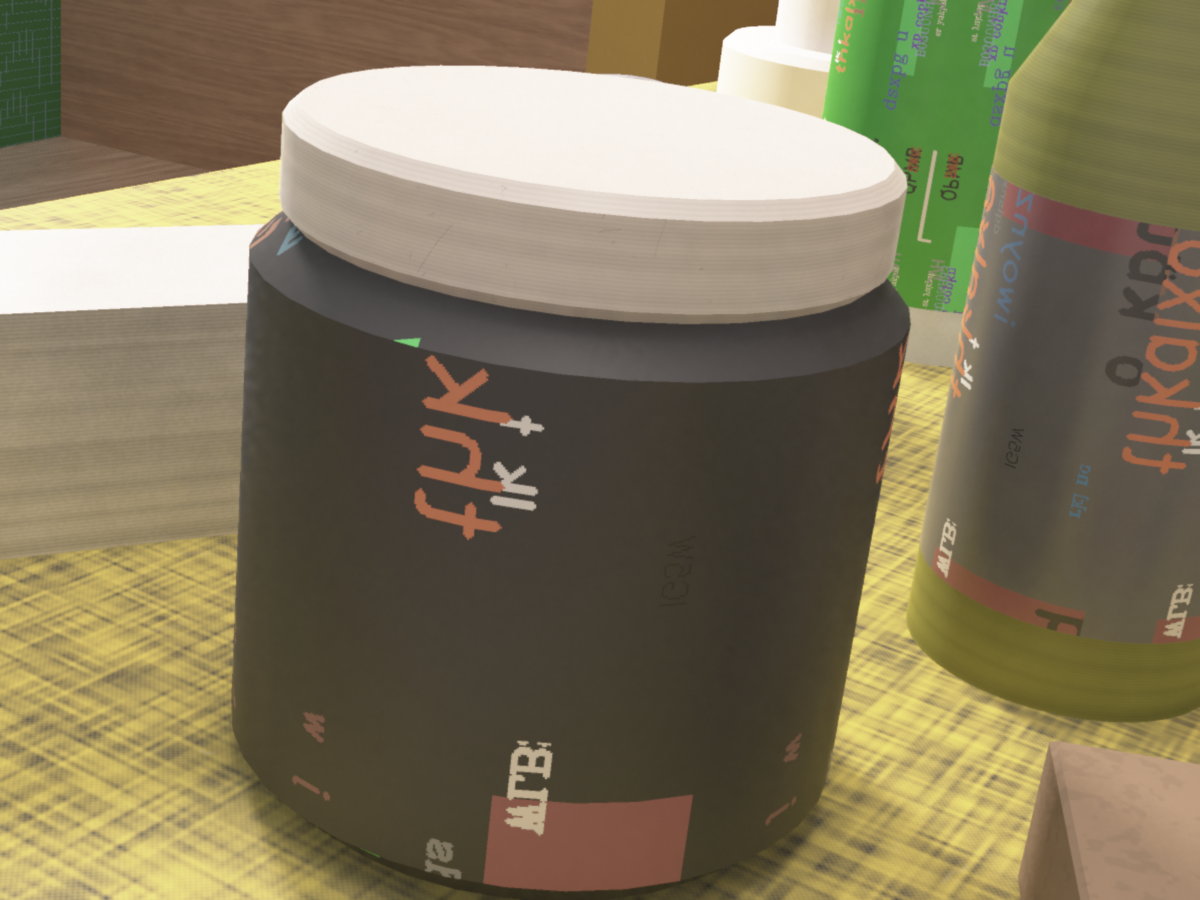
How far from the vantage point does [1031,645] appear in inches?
11.64

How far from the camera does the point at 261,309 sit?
22.4 centimetres

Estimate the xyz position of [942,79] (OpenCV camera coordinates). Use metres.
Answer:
(0.086, -0.093, 0.446)

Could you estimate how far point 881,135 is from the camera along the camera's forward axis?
45.8 cm

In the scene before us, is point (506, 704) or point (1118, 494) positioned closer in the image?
point (506, 704)

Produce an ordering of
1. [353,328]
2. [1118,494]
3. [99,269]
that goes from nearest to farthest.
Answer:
1. [353,328]
2. [1118,494]
3. [99,269]

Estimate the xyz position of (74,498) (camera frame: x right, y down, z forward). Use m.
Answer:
(-0.092, 0.008, 0.310)

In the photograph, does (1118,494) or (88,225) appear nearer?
(1118,494)

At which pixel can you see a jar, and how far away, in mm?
(559, 471), 205 mm

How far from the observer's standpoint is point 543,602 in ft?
0.692

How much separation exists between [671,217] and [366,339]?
39 mm

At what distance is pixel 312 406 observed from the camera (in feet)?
0.708

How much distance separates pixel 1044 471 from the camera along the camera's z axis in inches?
11.27

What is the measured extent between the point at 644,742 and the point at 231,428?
0.423 ft

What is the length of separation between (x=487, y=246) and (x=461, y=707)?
57 millimetres

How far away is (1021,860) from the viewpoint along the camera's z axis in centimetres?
25.5

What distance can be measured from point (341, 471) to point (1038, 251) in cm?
12.4

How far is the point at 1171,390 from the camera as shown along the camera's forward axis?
276mm
